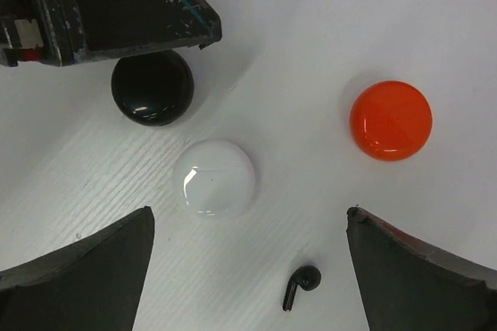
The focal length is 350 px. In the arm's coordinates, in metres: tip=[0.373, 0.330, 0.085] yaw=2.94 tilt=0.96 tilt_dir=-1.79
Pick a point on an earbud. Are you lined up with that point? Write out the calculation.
Earbud: at (306, 277)
Spot straight below the gripper: (247, 209)
Gap right in the image ≈ 0.037 m
Gap up in the image ≈ -0.040 m
Image right, in the arm's axes = (cos(yaw), sin(yaw)) = (cos(2.94), sin(2.94)) = (-0.980, 0.200)
Image up, in the arm's axes = (-sin(yaw), cos(yaw)) = (-0.200, -0.980)
Move = gap right · image right + gap up · image up = 0.037 · (-0.980, 0.200) + (-0.040) · (-0.200, -0.980) = (-0.028, 0.047) m
Target = tip + move = (0.373, 0.330) + (-0.028, 0.047) = (0.345, 0.377) m
Distance to move = √((-0.028)² + 0.047²) = 0.055 m
Lined up (within 0.02 m)? 0.055 ≥ 0.02, so no
